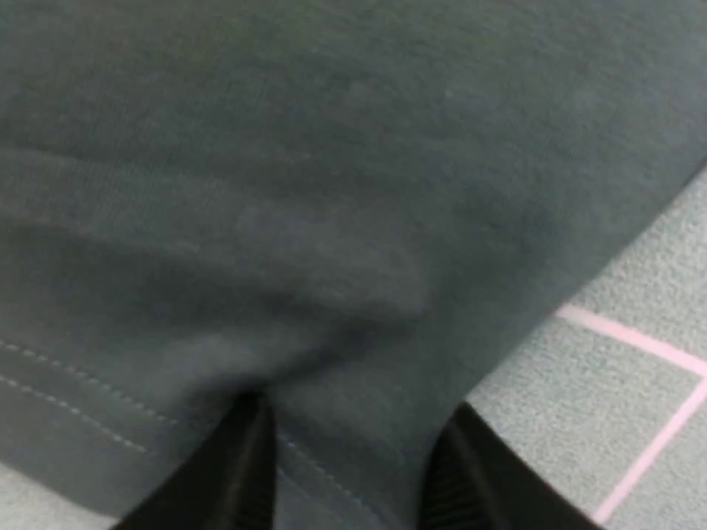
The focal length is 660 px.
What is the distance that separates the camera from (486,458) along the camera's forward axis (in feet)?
0.297

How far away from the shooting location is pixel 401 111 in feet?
0.309

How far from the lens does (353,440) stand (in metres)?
0.109

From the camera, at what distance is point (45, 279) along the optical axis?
10.0 centimetres

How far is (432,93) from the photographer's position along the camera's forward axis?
3.67 inches

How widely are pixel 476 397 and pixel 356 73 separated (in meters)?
0.058

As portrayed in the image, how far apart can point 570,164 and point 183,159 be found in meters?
0.056

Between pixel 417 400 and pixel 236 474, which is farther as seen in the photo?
pixel 417 400

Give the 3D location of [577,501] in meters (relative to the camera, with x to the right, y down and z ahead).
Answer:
(0.042, 0.045, 0.127)

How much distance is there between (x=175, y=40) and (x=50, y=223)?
0.032 meters

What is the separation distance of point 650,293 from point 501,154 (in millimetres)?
35

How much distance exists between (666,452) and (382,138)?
79 mm

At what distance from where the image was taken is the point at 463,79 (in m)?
0.093

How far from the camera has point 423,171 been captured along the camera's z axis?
9.8cm

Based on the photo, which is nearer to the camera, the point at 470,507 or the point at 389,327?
the point at 470,507

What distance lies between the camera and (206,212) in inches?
3.84

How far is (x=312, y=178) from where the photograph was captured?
3.83 inches

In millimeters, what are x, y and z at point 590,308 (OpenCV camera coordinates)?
(38, 7, 109)

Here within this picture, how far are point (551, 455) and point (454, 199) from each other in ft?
0.176

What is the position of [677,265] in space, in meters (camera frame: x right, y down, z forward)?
(0.051, 0.000, 0.106)
